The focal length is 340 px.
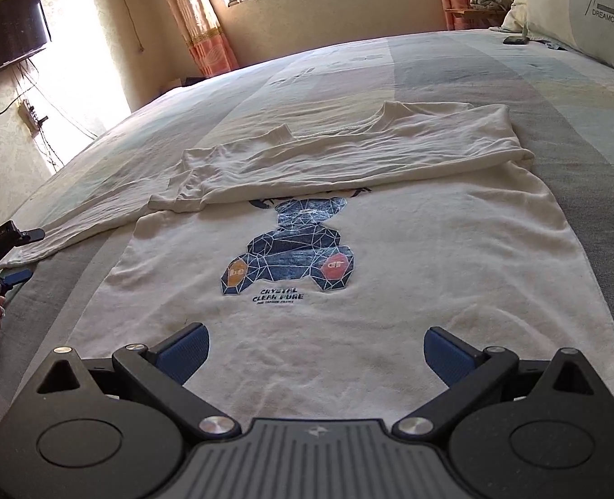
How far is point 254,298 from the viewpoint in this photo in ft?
0.77

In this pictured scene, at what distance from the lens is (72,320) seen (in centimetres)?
27.9

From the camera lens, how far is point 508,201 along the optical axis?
23.0 cm

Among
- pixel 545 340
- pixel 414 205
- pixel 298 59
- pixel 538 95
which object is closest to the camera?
pixel 545 340

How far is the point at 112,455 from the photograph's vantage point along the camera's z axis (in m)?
0.04

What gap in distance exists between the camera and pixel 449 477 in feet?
0.14

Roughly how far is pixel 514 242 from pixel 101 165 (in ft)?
2.90

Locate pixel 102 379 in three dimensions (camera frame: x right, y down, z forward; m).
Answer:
(-0.057, 0.035, 0.075)

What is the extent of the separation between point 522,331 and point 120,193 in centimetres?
57.0

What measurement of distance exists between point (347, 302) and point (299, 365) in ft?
0.17

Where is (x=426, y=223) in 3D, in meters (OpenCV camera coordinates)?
(0.089, -0.020, 0.241)

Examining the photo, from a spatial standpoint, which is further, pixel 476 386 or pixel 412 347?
pixel 412 347

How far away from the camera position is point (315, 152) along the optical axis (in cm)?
38.7

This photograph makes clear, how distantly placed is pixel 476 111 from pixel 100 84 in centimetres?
234.3

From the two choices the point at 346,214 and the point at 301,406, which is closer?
the point at 301,406

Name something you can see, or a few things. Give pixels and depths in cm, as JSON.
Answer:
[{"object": "made bed", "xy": [555, 88], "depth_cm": 39.7}]

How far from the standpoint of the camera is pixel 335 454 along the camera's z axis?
5.0 centimetres

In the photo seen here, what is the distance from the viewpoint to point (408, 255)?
22.4 cm
